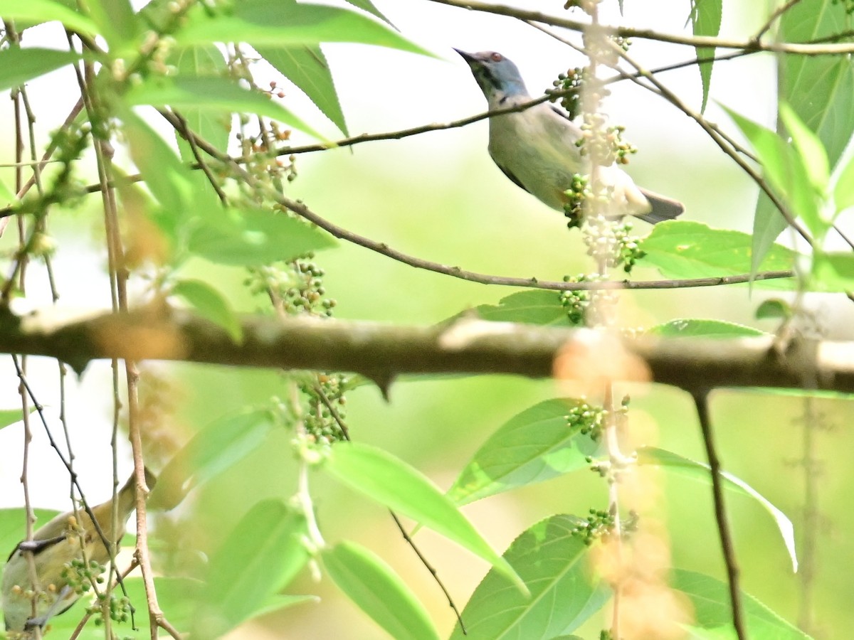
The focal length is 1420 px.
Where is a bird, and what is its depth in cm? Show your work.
Location: (549, 146)
Endpoints: (455, 50), (655, 222)
Apparent size = sqrt((655 - 455)^2 + (222 - 50)^2) = 264 px
True size ≈ 11.3 cm
Distance from the camera = focal length * true size / apparent size = 1420 * 11.3 / 264 = 60.8 cm
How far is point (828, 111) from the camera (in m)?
0.408
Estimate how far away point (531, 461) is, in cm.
39.6
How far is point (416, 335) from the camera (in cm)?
29.3
